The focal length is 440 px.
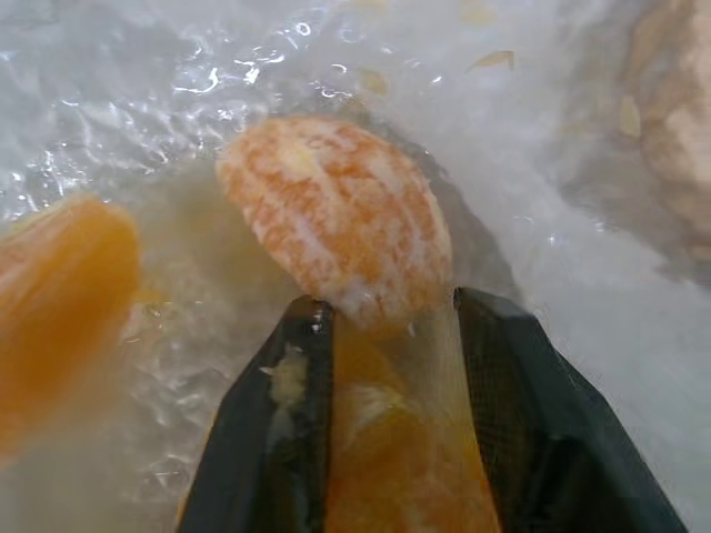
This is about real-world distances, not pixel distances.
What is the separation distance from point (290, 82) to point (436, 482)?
4.06 inches

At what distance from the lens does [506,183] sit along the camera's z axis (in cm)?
11.6

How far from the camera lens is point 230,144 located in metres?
0.110

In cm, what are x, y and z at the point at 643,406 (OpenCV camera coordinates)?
(6.8, 3.3, 10.2)

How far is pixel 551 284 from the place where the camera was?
109mm

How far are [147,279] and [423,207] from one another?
72mm

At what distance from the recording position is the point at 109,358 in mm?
105

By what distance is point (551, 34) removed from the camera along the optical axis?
0.133m

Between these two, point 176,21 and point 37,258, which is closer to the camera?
point 37,258

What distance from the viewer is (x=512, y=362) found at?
0.071m

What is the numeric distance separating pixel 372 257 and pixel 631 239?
7.5 centimetres

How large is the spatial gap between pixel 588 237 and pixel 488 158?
34 millimetres

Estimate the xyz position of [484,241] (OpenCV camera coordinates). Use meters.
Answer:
(0.033, -0.007, 0.112)

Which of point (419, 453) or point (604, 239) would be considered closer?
point (419, 453)

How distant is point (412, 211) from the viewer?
10.3 centimetres

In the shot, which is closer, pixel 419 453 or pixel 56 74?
pixel 419 453

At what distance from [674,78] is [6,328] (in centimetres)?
17.0

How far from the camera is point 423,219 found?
0.344 feet

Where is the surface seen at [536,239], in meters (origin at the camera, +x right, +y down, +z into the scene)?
(0.046, -0.007, 0.113)

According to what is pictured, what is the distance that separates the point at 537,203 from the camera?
4.57 inches

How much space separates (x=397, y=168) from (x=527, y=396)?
63 mm
